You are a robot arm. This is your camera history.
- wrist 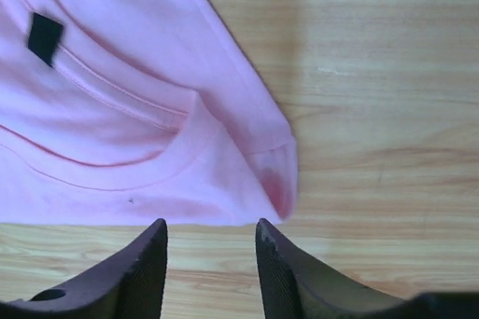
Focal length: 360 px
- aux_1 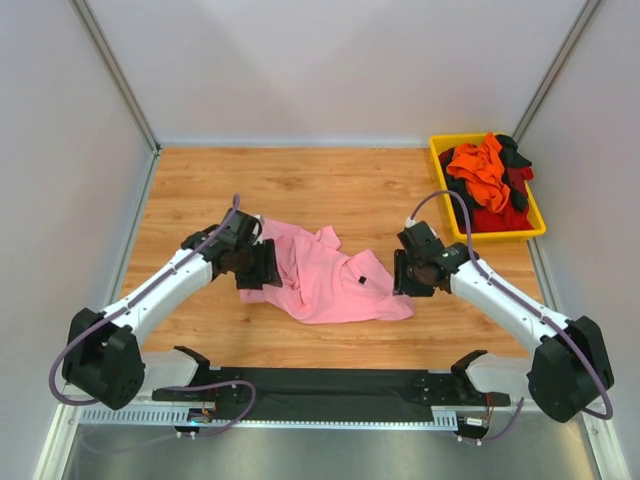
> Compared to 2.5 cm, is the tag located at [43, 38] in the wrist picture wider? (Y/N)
N
